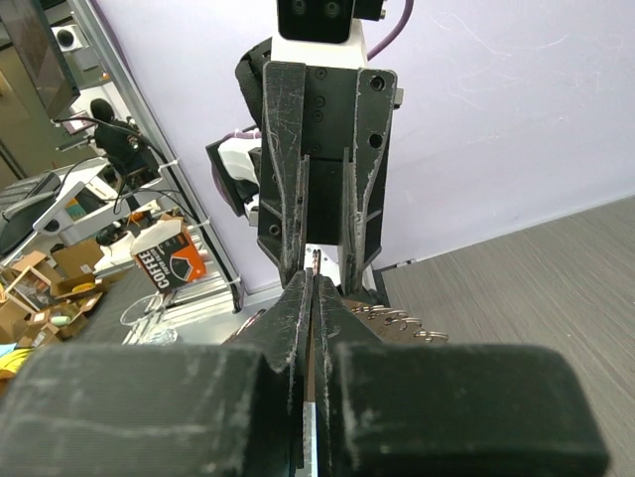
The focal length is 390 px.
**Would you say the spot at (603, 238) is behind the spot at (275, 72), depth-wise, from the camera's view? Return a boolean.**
true

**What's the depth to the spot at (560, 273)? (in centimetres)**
60.1 cm

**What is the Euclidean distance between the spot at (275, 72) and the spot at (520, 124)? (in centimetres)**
66.0 cm

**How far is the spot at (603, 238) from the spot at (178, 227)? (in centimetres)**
89.7 cm

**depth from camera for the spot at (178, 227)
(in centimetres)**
98.1 cm

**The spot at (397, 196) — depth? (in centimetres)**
77.9 cm

